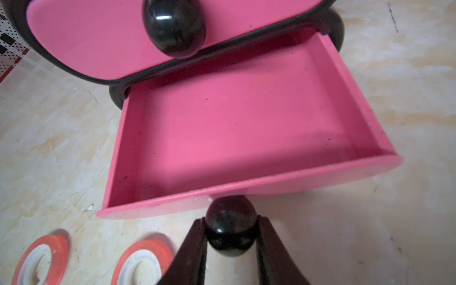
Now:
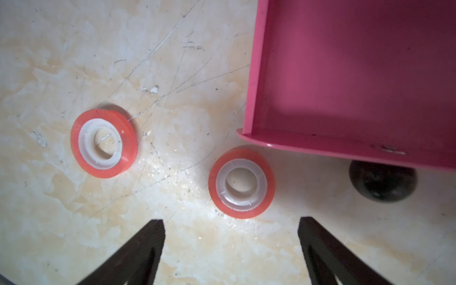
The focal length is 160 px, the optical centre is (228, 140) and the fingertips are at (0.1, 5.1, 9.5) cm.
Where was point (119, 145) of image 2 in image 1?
[47, 267]
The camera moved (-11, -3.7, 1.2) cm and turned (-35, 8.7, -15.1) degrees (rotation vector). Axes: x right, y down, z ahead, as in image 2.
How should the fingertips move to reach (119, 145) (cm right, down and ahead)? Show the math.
Same point in image 1: (47, 267)
Lens distortion: small
Corrected for the turn = (47, 267) rotated by (35, -8.7, 15.1) degrees = (8, 110)
Shift in x = 8 - 119 = -111 px
Pixels from centre = 8 - 228 = -220 px
Depth = (focal length × move right - pixels from centre × move ahead) / shift = (160 × (-11) - (-220) × 1.2) / (-111) = (-1760 - (-264)) / (-111) = -1496 / (-111) = 13.5 cm
Right of the camera = (x - centre x) × depth / focal length = (119 - 228) × 13.5 / 160 = -9.2 cm
Down from the camera = (y - centre y) × depth / focal length = (145 - 140) × 13.5 / 160 = 0.4 cm
Offset = (right, down, depth) - fingertips = (-9.2, 0.4, 13.5) - (0.1, 5.1, 9.5) = (-9.3, -4.7, 4.0) cm
Between the fingers? no
